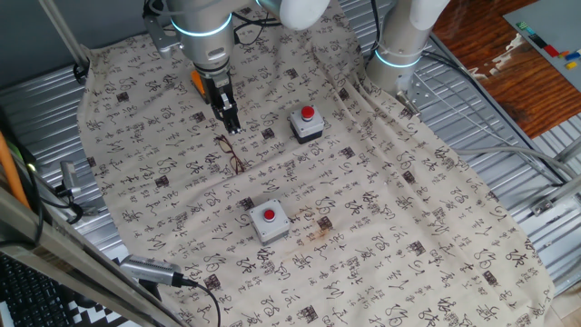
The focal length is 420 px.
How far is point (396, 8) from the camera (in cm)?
95.9
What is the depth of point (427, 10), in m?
0.91
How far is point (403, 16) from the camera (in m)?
0.95
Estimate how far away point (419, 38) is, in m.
1.00
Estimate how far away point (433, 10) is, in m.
0.92
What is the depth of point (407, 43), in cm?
100.6
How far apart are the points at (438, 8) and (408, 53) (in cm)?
13.7
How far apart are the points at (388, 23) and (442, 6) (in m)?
0.12
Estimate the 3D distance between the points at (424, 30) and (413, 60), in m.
0.10
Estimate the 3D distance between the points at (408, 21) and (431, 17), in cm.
5.2
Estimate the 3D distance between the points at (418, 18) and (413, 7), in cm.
3.9
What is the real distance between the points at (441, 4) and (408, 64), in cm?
18.7
